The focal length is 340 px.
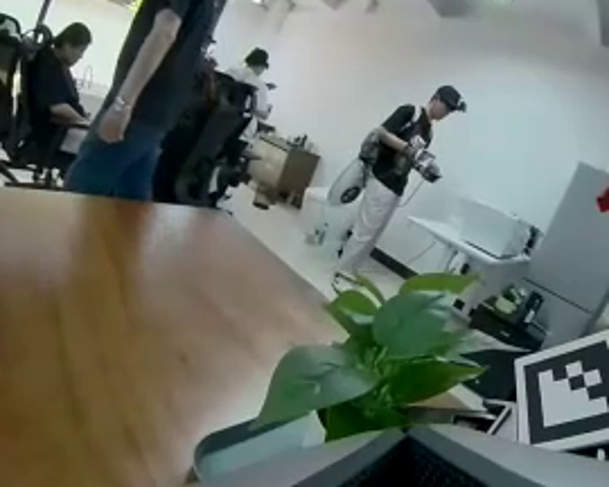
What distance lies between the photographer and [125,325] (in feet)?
1.405

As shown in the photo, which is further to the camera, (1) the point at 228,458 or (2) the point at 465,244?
(2) the point at 465,244

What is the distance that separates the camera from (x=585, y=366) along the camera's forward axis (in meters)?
0.132

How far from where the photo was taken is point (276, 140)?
4.714m

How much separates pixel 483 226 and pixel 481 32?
8.738 ft

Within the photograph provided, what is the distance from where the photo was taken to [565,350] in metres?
0.149

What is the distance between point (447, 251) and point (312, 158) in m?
3.111

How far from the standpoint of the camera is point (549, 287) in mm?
1823

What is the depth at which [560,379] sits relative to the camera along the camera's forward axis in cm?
14.0

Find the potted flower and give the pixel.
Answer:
(382,357)

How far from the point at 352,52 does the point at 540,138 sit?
2.937m

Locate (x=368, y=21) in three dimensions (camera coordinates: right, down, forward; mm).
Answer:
(733, -3115, 4267)

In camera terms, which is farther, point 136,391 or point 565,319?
point 565,319

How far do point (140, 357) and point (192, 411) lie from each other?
3.80 inches

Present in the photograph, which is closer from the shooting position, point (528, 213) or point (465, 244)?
point (465, 244)

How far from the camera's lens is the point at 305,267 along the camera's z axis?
117.99 inches

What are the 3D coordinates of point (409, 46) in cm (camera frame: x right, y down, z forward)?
(115.5, -244.8, 371.8)

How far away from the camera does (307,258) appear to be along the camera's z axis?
3.223 m
